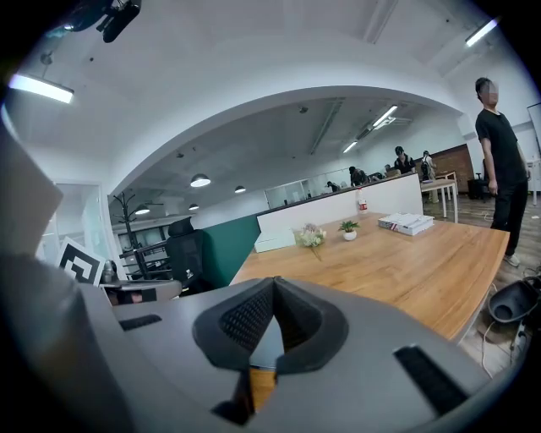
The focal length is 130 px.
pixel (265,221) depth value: 1051 millimetres
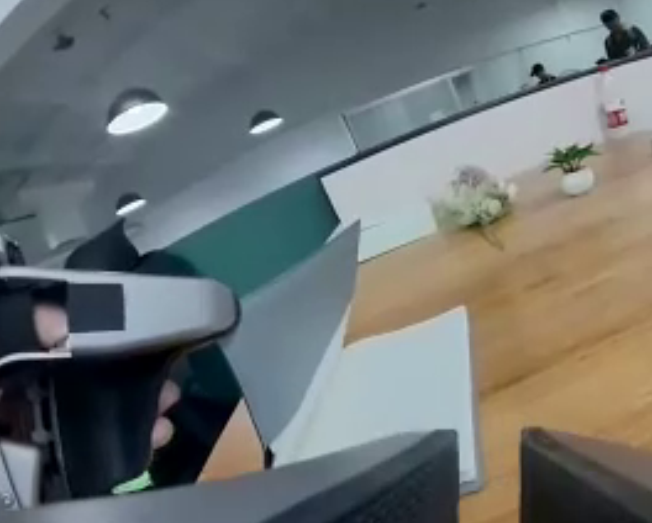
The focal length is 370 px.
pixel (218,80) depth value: 5503 millimetres
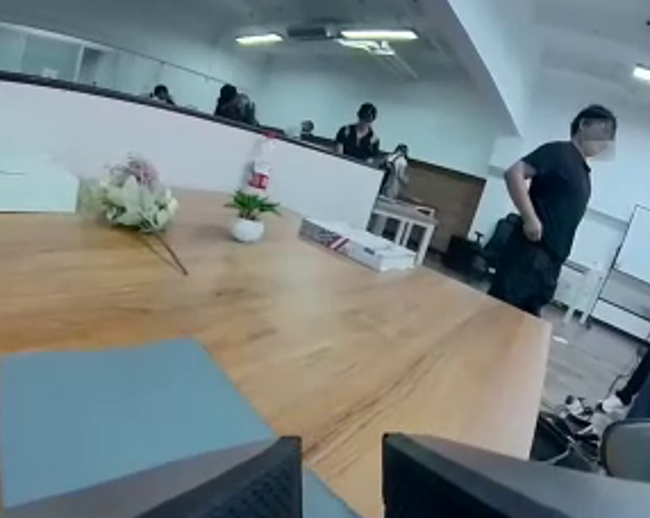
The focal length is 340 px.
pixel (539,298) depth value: 1442 millimetres
